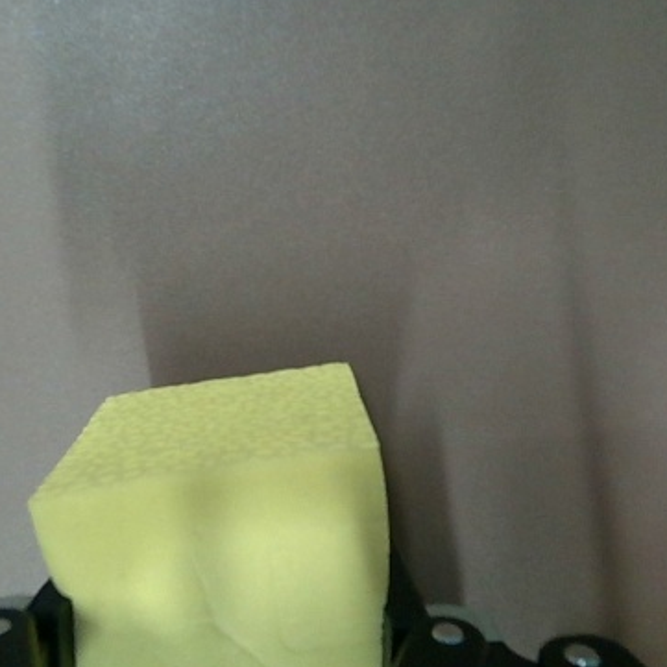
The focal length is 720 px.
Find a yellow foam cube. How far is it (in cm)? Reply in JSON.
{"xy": [211, 521], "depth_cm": 11.7}
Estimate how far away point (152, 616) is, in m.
0.119
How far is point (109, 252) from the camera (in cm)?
19.2
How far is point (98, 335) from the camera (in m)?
0.196
